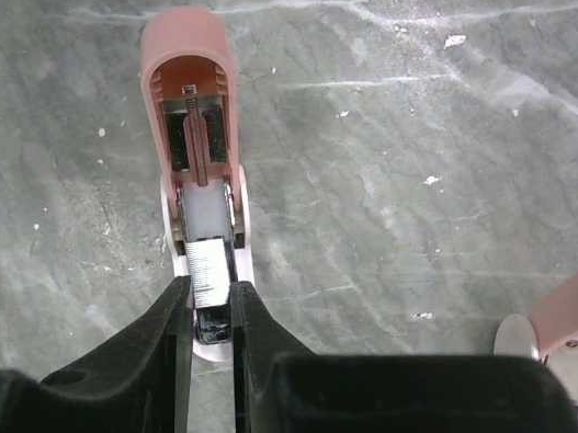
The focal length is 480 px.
camera to the open pink stapler at pixel column 190, row 79 distance pls
I need it in m.
Looks like 0.118 m.
The staples at pixel column 208, row 270 vs the spot at column 95, row 35, which is nearer the lens?
It's the staples at pixel column 208, row 270.
Need depth of the spot at column 264, row 63 from the camera. I need it in m.
It's roughly 0.174 m from the lens.
Quick one: depth of the spot at column 258, row 331? I need it in m.
That's 0.097 m.
Are the camera and the spot at column 29, row 360 separated by more than 0.1 m?
yes
